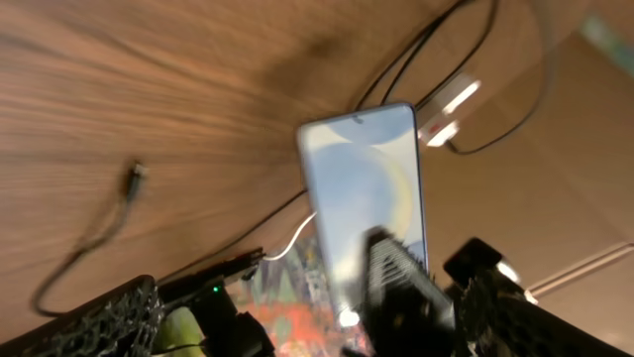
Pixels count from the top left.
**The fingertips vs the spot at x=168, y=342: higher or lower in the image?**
higher

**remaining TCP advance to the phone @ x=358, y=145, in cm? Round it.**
12 centimetres

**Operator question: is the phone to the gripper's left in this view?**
nope

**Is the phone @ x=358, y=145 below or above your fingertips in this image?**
above

